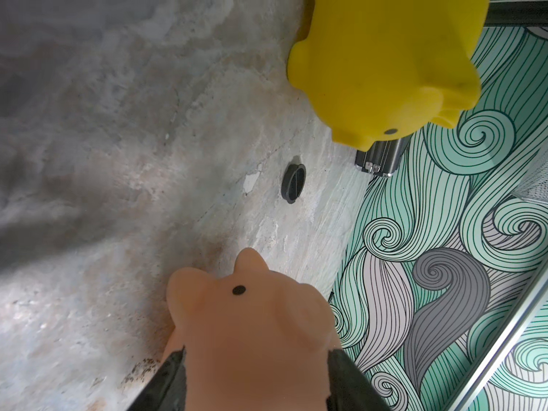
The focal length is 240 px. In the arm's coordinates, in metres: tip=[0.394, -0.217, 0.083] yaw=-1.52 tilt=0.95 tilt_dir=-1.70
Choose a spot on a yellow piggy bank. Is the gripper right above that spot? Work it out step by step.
Yellow piggy bank: pixel (381, 67)
Spot straight below the gripper: (145, 272)
Error right in the image ≈ 0.125 m
Error up in the image ≈ 0.084 m
Image right, in the arm's axes = (cos(yaw), sin(yaw)) = (cos(-1.52), sin(-1.52)) = (0.051, -0.999)
Image up, in the arm's axes = (-sin(yaw), cos(yaw)) = (0.999, 0.051)
Move = error right × image right + error up × image up = 0.125 × (0.051, -0.999) + 0.084 × (0.999, 0.051) = (0.090, -0.121) m
New position = tip + move = (0.394, -0.217) + (0.090, -0.121) = (0.484, -0.338) m
Length of the move = √(0.090² + (-0.121)²) = 0.151 m
Lined up (within 0.02 m)? 0.151 ≥ 0.02, so no
